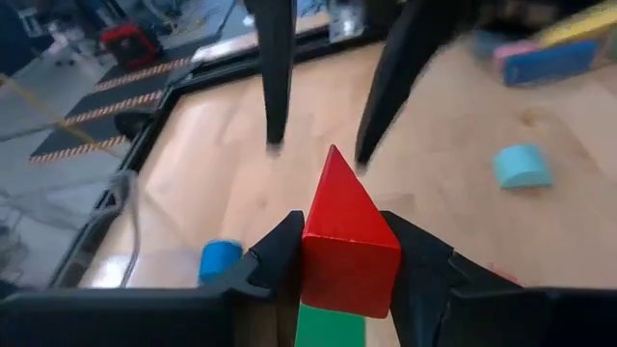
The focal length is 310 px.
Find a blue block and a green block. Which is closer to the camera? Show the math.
Blue block: pixel (522, 170), depth ≈ 23.5 cm
Green block: pixel (329, 328), depth ≈ 21.3 cm
Compare the depths: 21.3 < 23.5
Answer: green block
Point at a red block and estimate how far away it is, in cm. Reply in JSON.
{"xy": [350, 242], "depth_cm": 7.9}
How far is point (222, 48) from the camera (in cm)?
59.8
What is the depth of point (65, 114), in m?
2.928
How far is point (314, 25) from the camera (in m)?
0.532
